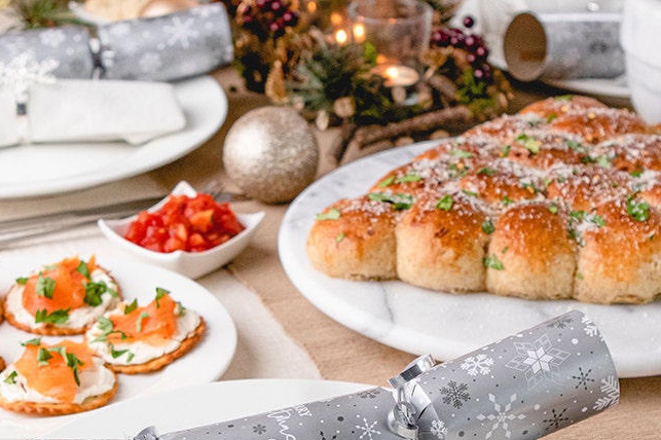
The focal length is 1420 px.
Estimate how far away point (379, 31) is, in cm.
107.2
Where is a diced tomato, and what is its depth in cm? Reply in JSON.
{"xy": [184, 225], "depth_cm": 87.2}
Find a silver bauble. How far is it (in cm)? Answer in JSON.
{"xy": [271, 154], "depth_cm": 93.6}
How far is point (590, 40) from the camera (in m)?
1.086
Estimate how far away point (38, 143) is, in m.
1.014
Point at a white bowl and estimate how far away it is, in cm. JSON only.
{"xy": [183, 256], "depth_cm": 84.7}
